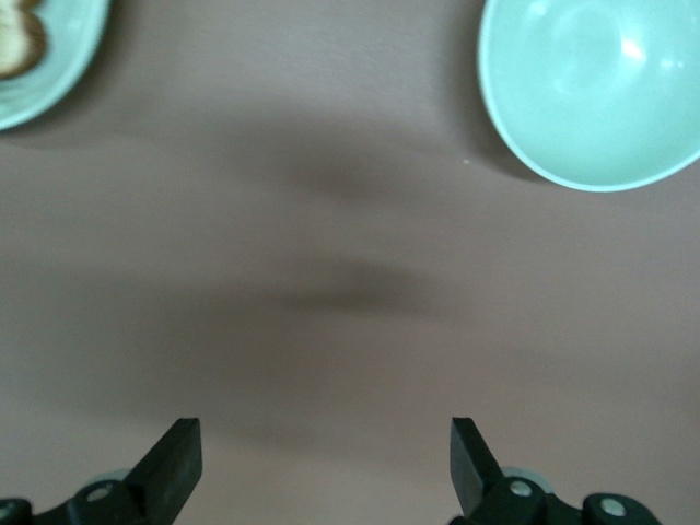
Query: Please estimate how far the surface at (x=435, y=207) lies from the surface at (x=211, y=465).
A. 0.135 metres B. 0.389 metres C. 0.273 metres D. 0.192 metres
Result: C
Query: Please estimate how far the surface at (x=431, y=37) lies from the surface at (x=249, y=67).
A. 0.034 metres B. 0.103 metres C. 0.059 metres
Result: B
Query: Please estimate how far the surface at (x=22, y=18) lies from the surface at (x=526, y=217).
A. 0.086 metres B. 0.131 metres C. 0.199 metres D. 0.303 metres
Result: D
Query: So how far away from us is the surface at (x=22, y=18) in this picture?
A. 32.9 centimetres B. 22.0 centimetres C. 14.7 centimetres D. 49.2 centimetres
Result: B
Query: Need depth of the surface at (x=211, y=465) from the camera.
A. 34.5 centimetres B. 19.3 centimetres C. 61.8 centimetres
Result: A
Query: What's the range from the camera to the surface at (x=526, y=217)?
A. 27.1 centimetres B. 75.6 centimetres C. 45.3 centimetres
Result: A
